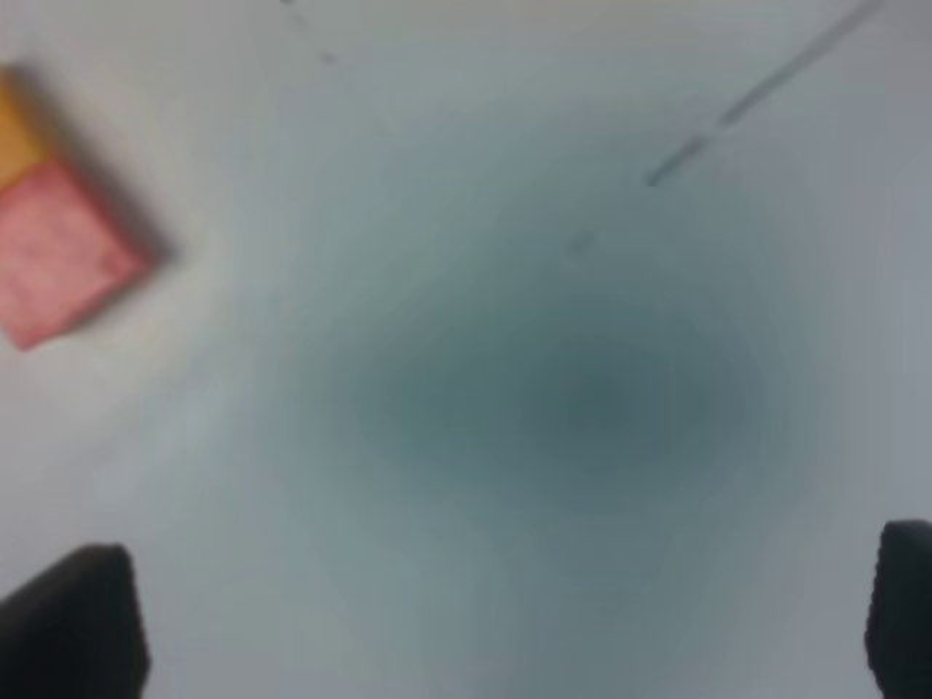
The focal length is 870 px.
Query: How far forward of the tool tip is the red cube seen at (66, 255), along the tool axis?
A) 5.8 in
B) 2.8 in
Result: A
Query: Measure the sideways offset of the red cube seen at (66, 255) from the jaws.
A) 4.7 in right
B) 4.7 in left
Result: B
